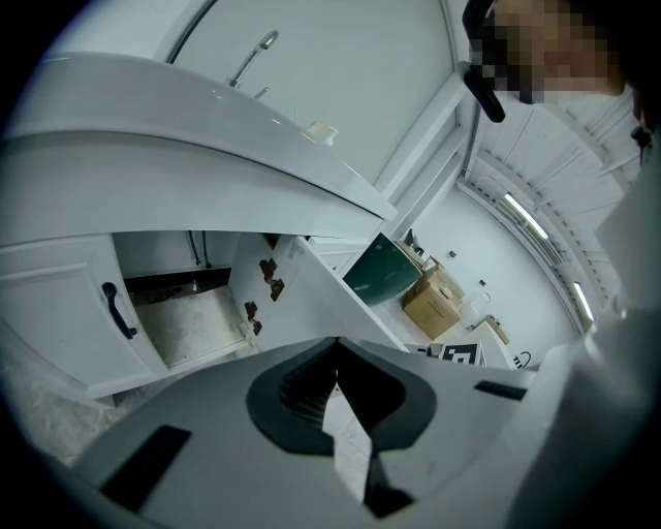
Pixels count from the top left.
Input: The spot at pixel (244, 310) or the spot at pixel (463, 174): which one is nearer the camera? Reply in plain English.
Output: The spot at pixel (244, 310) is nearer the lens.
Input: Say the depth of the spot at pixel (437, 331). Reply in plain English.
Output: 1.63 meters, roughly.
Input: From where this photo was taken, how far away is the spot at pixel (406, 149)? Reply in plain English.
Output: 1.18 meters, roughly.
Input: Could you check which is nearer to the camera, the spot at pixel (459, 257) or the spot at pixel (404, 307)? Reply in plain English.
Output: Pretty sure it's the spot at pixel (404, 307).
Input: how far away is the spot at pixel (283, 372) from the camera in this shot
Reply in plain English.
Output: Roughly 0.06 meters.
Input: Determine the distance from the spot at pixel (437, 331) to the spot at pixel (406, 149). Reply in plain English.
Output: Just about 2.03 meters.
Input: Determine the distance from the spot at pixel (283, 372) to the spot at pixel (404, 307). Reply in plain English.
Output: I'd say 2.06 meters.
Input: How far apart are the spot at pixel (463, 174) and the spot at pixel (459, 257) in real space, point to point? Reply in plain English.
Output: approx 2.23 meters
